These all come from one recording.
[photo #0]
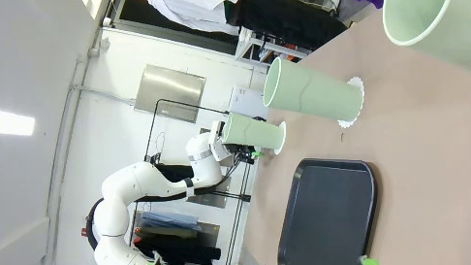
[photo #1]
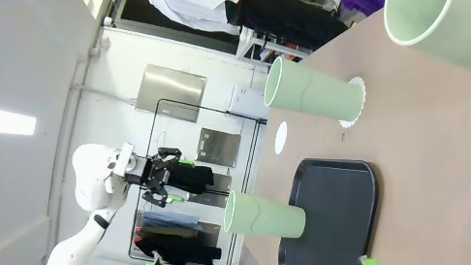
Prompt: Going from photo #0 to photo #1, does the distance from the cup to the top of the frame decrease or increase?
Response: increase

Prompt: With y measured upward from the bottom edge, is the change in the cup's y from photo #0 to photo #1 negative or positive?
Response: negative

